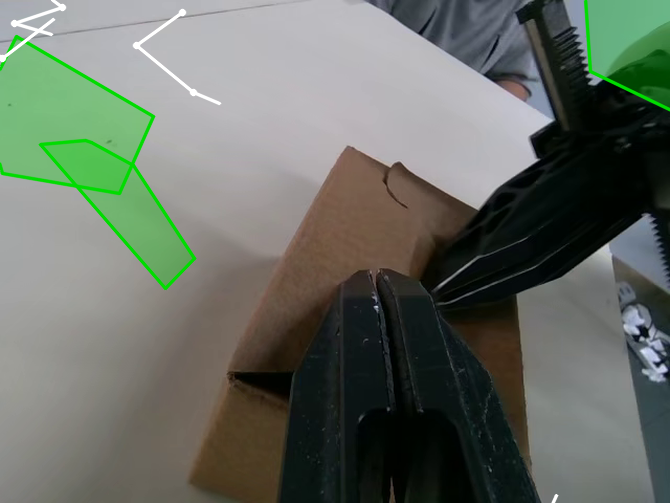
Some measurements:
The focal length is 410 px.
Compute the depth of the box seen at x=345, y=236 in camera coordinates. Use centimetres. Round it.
~11cm.
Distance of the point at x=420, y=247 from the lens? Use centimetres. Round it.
~13cm.
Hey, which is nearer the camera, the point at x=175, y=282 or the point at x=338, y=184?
The point at x=338, y=184.
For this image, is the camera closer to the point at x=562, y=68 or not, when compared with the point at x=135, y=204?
Yes.
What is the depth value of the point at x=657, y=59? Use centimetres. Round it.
~12cm.
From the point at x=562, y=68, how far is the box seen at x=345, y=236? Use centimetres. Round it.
~9cm.
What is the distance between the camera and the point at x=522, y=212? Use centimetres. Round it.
~12cm.
